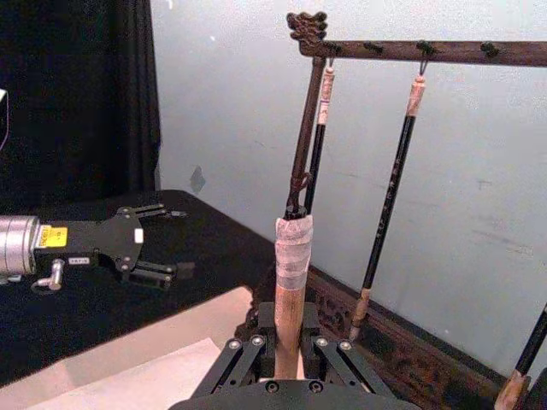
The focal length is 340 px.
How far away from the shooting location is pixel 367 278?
30.2cm

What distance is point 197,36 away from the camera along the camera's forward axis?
0.734 meters

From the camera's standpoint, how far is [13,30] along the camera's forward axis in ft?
2.327

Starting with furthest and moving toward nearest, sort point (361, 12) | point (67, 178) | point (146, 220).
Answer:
point (67, 178) → point (361, 12) → point (146, 220)

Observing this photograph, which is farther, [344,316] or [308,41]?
[344,316]

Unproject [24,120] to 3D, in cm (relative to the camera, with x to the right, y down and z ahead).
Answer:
(-56.8, -19.4, 76.6)

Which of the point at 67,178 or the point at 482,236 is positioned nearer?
the point at 482,236

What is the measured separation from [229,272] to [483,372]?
1.211ft

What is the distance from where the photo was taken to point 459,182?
1.334 feet

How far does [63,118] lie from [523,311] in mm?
970

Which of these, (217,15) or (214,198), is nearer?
(217,15)

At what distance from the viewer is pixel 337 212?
0.551m

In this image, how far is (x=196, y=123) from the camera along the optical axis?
2.639ft

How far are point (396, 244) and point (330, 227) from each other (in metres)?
0.117

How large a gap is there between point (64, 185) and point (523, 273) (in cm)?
96.0

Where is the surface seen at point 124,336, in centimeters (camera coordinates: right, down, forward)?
(-17.7, 15.8, 40.1)

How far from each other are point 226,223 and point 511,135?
20.58 inches

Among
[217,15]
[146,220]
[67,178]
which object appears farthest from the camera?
[67,178]

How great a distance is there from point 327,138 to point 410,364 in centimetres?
34.7

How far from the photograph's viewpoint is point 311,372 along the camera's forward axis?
0.129m

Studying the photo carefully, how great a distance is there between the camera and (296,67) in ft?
1.823

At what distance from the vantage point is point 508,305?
0.392 metres

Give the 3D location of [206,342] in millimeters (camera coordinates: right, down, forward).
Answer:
(-78, 166, 403)
